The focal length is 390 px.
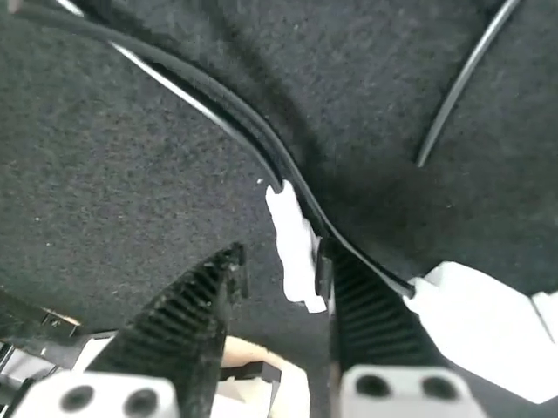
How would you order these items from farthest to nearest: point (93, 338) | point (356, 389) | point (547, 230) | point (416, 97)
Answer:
point (93, 338) → point (547, 230) → point (416, 97) → point (356, 389)

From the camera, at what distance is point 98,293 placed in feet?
0.562

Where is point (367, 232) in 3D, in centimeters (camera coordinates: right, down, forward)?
(3.1, 1.0, 13.3)

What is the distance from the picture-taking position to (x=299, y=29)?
0.316 feet

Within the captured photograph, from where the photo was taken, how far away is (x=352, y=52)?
98 mm

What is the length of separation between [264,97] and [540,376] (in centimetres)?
12.6

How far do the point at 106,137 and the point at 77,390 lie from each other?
74 mm

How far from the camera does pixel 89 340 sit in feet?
0.633

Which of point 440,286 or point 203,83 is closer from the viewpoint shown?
point 203,83

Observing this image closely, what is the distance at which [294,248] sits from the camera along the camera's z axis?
0.129 meters

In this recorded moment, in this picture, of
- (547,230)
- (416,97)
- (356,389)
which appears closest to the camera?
(356,389)

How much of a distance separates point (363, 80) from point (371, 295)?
5.6 cm

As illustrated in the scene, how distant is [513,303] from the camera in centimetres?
13.7

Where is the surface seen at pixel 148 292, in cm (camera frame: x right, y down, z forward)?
(-5.3, 3.7, 16.7)

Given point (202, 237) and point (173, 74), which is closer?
point (173, 74)

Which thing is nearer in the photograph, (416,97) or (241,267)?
(416,97)

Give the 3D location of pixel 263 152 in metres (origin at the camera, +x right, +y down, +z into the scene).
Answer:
(-0.003, -0.014, 0.113)

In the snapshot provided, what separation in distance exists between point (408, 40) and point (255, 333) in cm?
13.3

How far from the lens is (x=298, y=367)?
18.9 centimetres

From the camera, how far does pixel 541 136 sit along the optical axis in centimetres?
10.6

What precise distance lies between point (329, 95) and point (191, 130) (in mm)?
41

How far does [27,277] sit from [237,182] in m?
0.111

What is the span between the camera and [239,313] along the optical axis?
16.9cm
